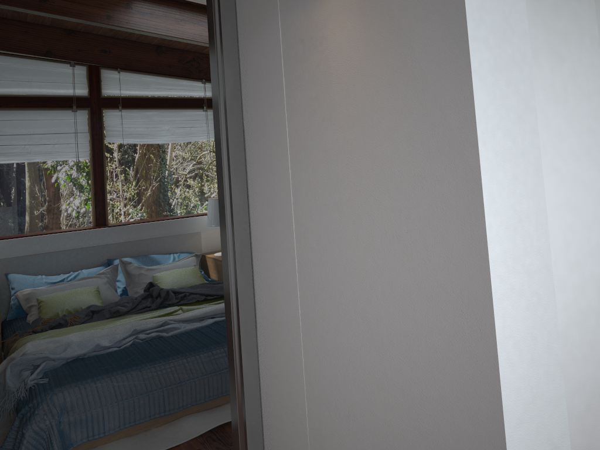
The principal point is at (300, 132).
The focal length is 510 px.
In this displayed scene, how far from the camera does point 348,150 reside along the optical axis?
103 centimetres

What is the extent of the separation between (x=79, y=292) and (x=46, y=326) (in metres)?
0.56

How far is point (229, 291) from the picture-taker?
4.58ft

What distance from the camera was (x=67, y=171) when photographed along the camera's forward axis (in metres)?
4.99

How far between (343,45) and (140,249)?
15.2ft

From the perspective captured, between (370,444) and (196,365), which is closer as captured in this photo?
(370,444)

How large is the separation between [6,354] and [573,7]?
4.25 m

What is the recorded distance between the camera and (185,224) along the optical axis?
5431 mm

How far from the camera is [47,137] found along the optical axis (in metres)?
4.90

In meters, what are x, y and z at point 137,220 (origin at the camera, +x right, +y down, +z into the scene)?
(-1.68, 0.92, 5.31)

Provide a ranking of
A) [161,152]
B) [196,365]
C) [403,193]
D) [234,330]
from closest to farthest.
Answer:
[403,193], [234,330], [196,365], [161,152]

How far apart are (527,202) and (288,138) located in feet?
1.89

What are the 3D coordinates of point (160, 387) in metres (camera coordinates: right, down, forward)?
(-0.77, 1.40, 2.81)

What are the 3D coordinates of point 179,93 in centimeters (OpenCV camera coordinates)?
(-134, -43, 564)

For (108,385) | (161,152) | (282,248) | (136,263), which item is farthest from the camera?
(161,152)

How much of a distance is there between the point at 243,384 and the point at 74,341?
2.36 m

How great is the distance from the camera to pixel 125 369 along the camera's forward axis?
289cm

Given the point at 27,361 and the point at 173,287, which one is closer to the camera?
the point at 27,361

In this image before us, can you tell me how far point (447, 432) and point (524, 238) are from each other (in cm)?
34

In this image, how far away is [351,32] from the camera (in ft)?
3.33

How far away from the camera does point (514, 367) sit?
76 cm

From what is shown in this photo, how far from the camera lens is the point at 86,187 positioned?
5.07 metres

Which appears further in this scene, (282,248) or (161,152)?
(161,152)
